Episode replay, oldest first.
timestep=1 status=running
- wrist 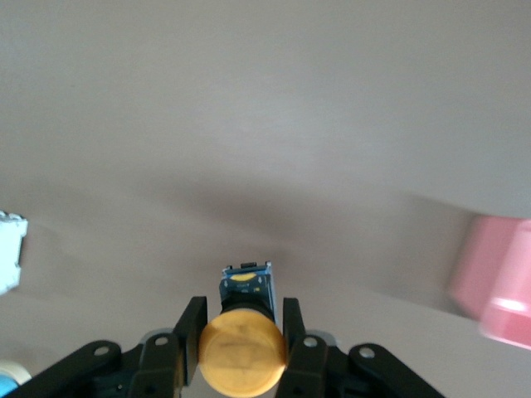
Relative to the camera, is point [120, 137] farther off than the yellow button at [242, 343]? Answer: yes
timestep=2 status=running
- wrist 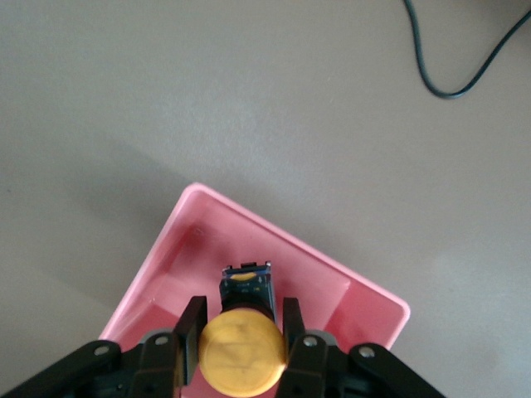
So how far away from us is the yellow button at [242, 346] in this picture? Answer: 12.7 cm
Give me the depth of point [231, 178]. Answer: 23.7 cm
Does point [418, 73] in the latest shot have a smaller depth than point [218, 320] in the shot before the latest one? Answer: no
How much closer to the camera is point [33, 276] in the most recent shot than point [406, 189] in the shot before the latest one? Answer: 9.1 cm
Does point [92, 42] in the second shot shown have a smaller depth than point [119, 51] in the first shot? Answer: yes
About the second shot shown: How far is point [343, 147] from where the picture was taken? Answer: 24.3 cm
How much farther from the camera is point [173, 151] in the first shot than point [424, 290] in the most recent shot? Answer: 6.3 cm
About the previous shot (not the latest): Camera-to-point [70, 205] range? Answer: 32.5 cm
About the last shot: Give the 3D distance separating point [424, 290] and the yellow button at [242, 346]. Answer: 18.6 cm
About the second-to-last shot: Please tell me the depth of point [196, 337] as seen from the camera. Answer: 13.7 cm
